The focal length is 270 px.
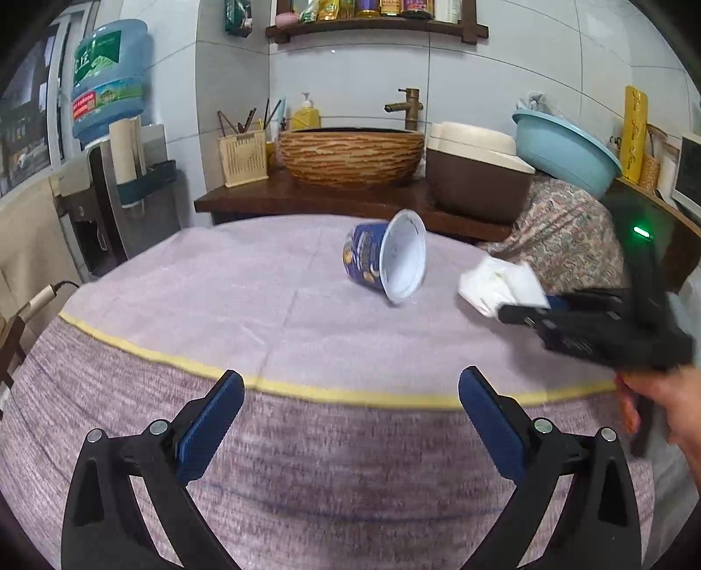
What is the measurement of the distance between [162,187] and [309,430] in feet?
2.466

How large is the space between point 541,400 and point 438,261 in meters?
0.224

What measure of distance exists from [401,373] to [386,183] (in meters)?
0.507

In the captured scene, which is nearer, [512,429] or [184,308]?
[512,429]

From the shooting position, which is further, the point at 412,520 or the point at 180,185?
the point at 180,185

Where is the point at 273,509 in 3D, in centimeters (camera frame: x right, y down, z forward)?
(-4.9, 13.8, 12.5)

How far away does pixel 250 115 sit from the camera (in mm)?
621

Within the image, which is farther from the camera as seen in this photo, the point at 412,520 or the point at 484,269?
the point at 484,269

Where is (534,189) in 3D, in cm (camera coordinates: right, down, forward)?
(44.1, -24.8, 50.2)

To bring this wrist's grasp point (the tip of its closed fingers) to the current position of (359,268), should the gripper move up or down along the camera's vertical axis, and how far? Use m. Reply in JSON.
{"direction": "up", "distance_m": 0.060}

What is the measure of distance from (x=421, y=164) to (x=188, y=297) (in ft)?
2.230

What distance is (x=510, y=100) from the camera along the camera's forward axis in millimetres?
636

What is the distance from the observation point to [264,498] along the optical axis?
13.0 centimetres

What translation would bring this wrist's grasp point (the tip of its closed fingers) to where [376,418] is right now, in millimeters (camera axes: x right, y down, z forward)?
(19, 58, 52)

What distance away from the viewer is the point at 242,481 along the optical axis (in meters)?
0.137

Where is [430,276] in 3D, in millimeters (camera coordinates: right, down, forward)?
(99, -20, 322)

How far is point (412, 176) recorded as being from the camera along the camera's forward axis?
649mm

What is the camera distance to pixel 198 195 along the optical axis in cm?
69.6

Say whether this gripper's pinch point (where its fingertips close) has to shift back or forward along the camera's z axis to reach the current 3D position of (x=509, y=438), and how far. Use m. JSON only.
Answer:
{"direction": "back", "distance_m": 0.066}

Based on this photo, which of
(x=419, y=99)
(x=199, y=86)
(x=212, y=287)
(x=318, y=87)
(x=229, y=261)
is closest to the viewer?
(x=212, y=287)

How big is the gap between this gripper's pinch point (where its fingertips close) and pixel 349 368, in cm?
9.2

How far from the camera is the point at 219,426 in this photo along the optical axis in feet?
0.266

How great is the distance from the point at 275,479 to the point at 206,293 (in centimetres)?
22.4

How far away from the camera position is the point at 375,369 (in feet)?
0.716

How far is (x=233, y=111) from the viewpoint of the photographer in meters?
0.663

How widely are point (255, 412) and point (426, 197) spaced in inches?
22.02

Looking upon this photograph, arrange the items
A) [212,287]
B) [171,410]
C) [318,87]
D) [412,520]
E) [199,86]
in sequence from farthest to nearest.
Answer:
[318,87]
[199,86]
[212,287]
[171,410]
[412,520]
